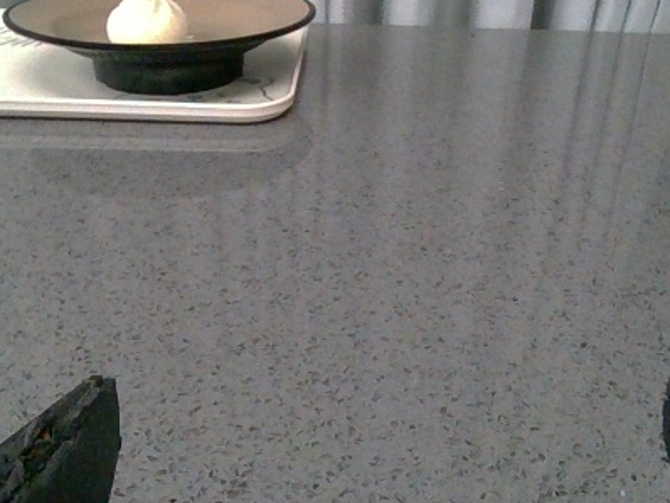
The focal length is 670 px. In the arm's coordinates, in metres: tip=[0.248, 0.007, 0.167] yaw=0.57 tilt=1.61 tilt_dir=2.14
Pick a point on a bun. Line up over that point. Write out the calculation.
Bun: at (147, 17)
Where the gripper would land: below the image
Error right in the image ≈ -0.131 m
Error up in the image ≈ 0.405 m
Image right, in the arm's axes = (cos(yaw), sin(yaw)) = (cos(0.57), sin(0.57)) = (0.842, 0.540)
Image up, in the arm's axes = (-sin(yaw), cos(yaw)) = (-0.540, 0.842)
Move = error right · image right + error up · image up = -0.131 · (0.842, 0.540) + 0.405 · (-0.540, 0.842) = (-0.329, 0.270) m
New position = tip + move = (0.248, 0.007) + (-0.329, 0.270) = (-0.081, 0.277) m
Length of the move = √((-0.329)² + 0.270²) = 0.426 m
Lined up before moving (within 0.02 m)? 0.426 ≥ 0.02, so no
